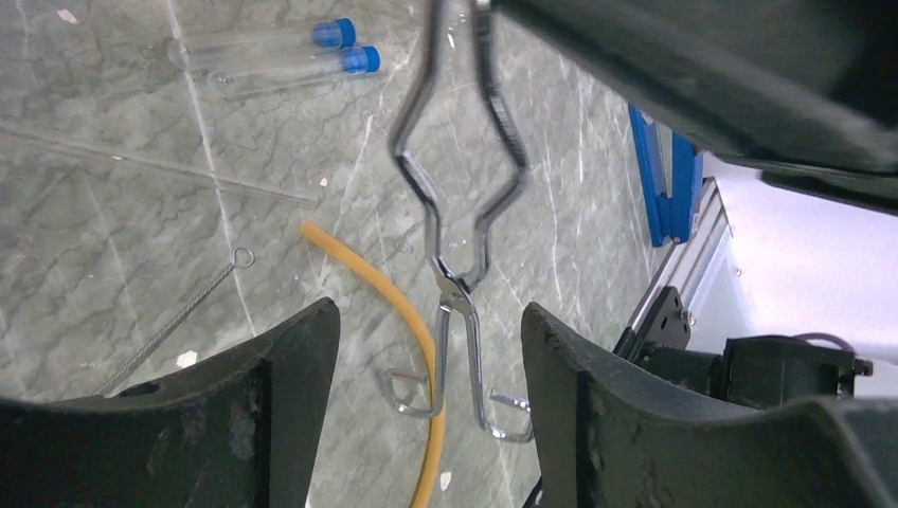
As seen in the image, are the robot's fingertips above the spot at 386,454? Yes.
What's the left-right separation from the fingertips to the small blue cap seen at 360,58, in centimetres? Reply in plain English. The left-right offset of the small blue cap seen at 360,58 with respect to the end effector is 3.8 centimetres left.
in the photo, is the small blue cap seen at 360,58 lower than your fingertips No.
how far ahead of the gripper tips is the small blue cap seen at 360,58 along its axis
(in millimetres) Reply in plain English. Moving straight along its axis, the tool tip reaches the level of the small blue cap seen at 360,58 after 137 millimetres.
